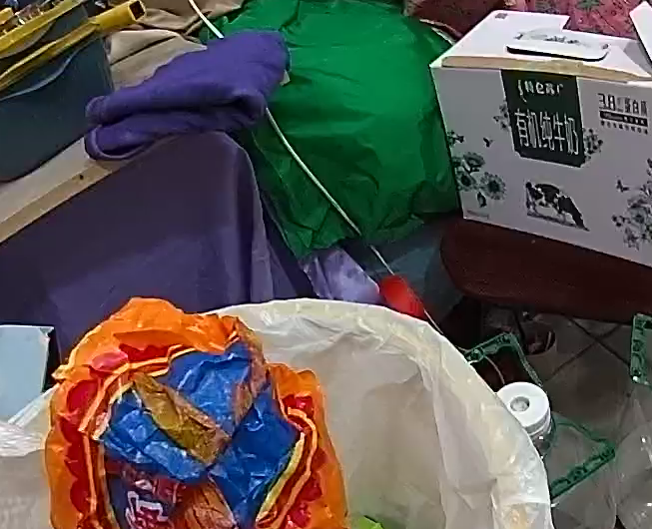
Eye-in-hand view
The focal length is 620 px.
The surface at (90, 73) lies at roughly 615 mm from the camera.
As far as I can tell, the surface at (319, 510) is 98 mm from the camera.
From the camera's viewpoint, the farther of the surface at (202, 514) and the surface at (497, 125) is the surface at (497, 125).
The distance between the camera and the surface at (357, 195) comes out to 755 mm.
